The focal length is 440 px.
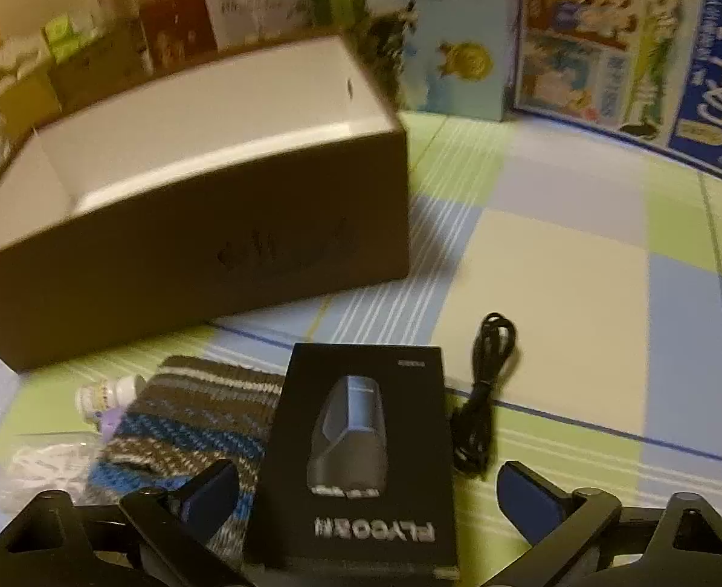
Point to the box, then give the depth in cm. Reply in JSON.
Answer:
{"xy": [176, 278], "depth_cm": 25.9}

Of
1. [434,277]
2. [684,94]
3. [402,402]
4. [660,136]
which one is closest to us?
[402,402]

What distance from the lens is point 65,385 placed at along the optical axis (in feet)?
0.95

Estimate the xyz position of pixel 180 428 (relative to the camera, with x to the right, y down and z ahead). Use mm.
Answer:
(-92, 66, 209)

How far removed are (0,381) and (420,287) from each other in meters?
0.36

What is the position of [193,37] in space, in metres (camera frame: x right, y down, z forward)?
(-0.209, -0.331, 0.479)

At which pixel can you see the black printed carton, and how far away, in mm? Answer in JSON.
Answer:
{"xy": [363, 460], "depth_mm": 175}

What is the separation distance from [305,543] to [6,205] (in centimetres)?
39.5

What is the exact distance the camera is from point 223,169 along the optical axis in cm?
21.4

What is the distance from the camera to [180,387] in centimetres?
23.2

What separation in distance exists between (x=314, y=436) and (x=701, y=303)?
0.32m

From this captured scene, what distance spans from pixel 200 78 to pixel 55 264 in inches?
10.06

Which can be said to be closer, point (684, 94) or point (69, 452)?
point (69, 452)

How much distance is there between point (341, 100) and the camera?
445 mm

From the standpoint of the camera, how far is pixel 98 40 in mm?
996

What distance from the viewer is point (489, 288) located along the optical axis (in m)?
0.31

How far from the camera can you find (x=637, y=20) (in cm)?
33.3

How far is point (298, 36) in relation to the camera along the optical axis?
1.261 ft

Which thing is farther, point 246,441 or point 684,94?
point 684,94
